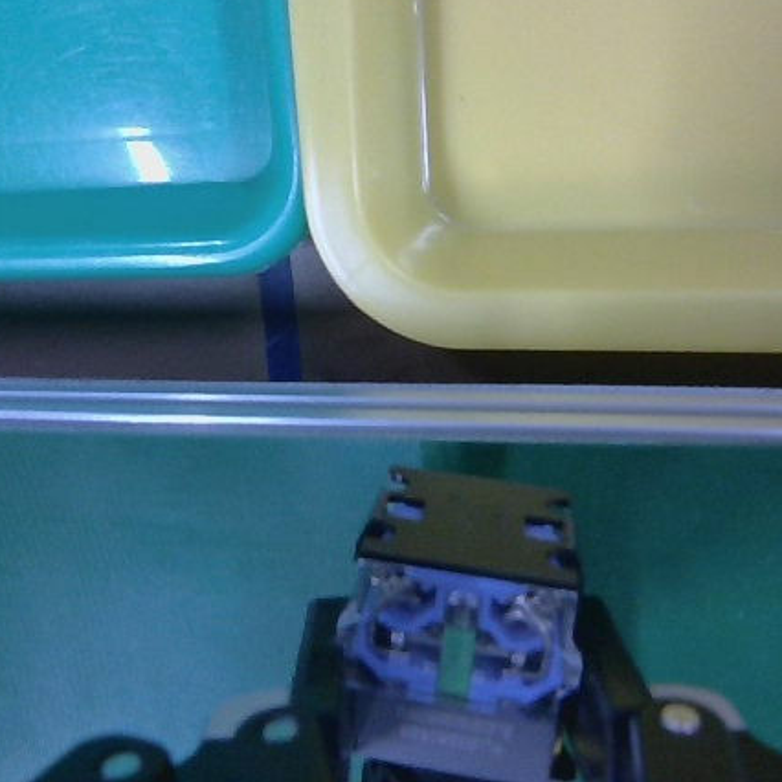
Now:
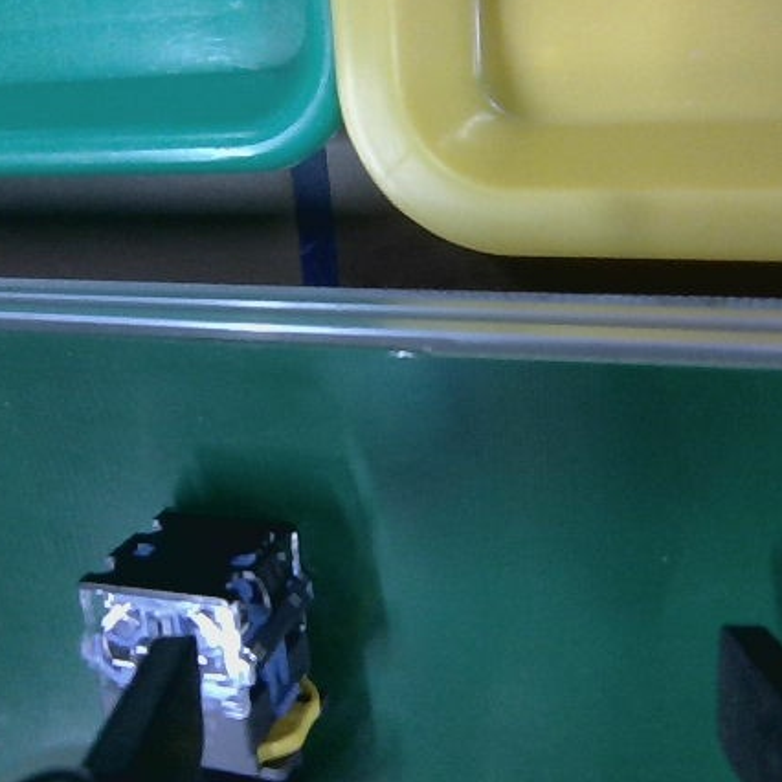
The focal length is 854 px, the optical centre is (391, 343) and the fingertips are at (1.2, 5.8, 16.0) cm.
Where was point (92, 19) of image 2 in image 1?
[74, 137]
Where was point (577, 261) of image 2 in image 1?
[518, 353]
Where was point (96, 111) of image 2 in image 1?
[79, 220]
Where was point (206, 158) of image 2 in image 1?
[185, 264]
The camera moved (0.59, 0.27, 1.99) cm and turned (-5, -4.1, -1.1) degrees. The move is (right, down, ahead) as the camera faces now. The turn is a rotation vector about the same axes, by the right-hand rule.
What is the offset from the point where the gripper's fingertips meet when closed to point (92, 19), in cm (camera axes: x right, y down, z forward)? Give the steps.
Same point in image 1: (74, 137)
Lens distortion: small
Corrected for the turn = (74, 137) rotated by (5, 4.1, 1.1) degrees = (140, 57)
Disparity in x = 140 − 92 = 48 px
Pixels from centre = 140 − 391 = -251 px
Depth = (focal length × move right − pixels from centre × move ahead) / disparity = (854 × 0.59 − (-251) × 1.99) / 48 = (503.86 − (-499.49)) / 48 = 1003.35 / 48 = 20.9 cm
Right of the camera = (x − centre x) × depth / focal length = (92 − 391) × 20.9 / 854 = -7.3 cm
Down from the camera = (y − centre y) × depth / focal length = (19 − 343) × 20.9 / 854 = -7.9 cm
From the fingertips = (right, down, depth) − fingertips = (-7.3, -7.9, 20.9) − (1.2, 5.8, 16.0) = (-8.5, -13.7, 4.9) cm
Between the fingers? no
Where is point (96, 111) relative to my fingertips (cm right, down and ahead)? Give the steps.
Same point in image 1: (79, 220)
Lens distortion: small
Corrected for the turn = (79, 220) rotated by (5, 4.1, 1.1) degrees = (145, 141)
Disparity in x = 145 − 96 = 49 px
Pixels from centre = 145 − 391 = -246 px
Depth = (focal length × move right − pixels from centre × move ahead) / disparity = (854 × 0.59 − (-246) × 1.99) / 49 = (503.86 − (-489.54)) / 49 = 993.4 / 49 = 20.3 cm
Right of the camera = (x − centre x) × depth / focal length = (96 − 391) × 20.3 / 854 = -7.0 cm
Down from the camera = (y − centre y) × depth / focal length = (111 − 343) × 20.3 / 854 = -5.5 cm
From the fingertips = (right, down, depth) − fingertips = (-7.0, -5.5, 20.3) − (1.2, 5.8, 16.0) = (-8.2, -11.3, 4.3) cm
Between the fingers? no
